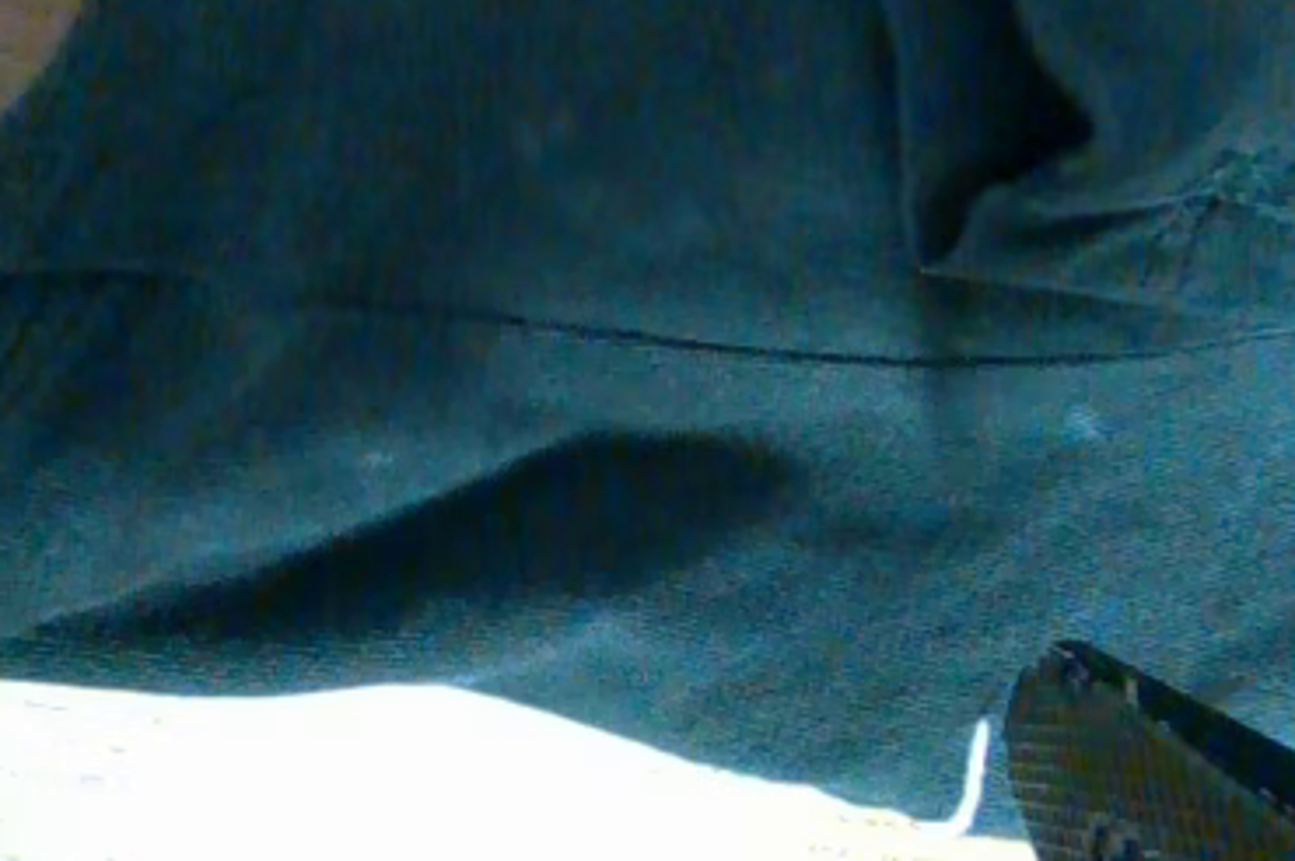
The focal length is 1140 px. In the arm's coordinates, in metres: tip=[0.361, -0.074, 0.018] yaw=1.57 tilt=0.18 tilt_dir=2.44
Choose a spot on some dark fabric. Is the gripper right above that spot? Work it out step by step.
Dark fabric: at (747, 246)
Spot straight below the gripper: (443, 551)
Gap right in the picture ≈ 0.031 m
Gap up in the picture ≈ 0.032 m
Picture right, in the arm's axes = (cos(yaw), sin(yaw)) = (cos(1.57), sin(1.57)) = (0.001, 1.000)
Picture up, in the arm's axes = (-sin(yaw), cos(yaw)) = (-1.000, 0.001)
Move = gap right × picture right + gap up × picture up = 0.031 × (0.001, 1.000) + 0.032 × (-1.000, 0.001) = (-0.032, 0.031) m
Goal = tip + move = (0.361, -0.074) + (-0.032, 0.031) = (0.329, -0.043) m
Distance to move = √((-0.032)² + 0.031²) = 0.045 m
Lined up (within 0.02 m)? 0.045 ≥ 0.02, so no
